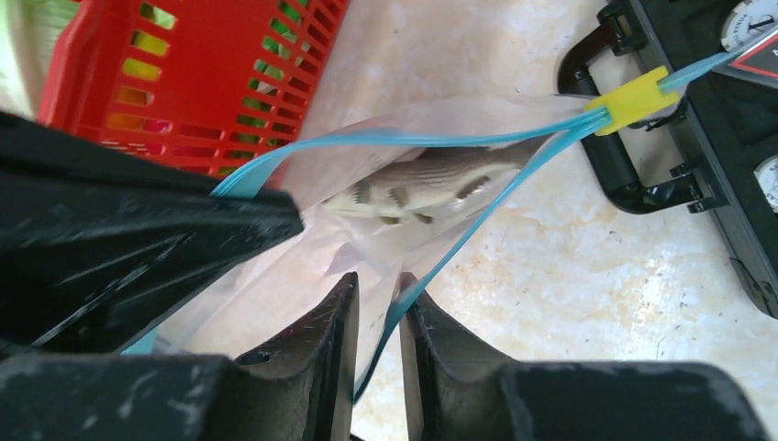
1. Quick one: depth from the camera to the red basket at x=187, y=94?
25.9 cm
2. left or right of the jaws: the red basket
left
